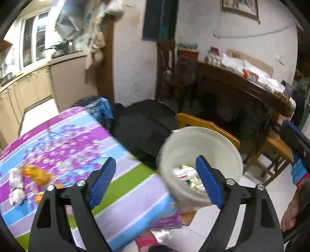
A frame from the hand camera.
1. Next: the flowered tablecloth seen at (64, 147) or the white bucket seen at (201, 147), which is closer to the camera?
the flowered tablecloth
2. Is it the point at (124, 211) or the point at (238, 67) that's farther from the camera?
the point at (238, 67)
3. The point at (94, 84) vs the point at (185, 51): is the first one nearer the camera?
yes
4. Depth difference? the point at (85, 40) vs. the point at (197, 223). Roughly is fine. Write numbers in words.
fifty-one centimetres
5. What distance separates the point at (111, 128) from the camera? Roughly is fine. Write numbers in words.
one hundred three centimetres
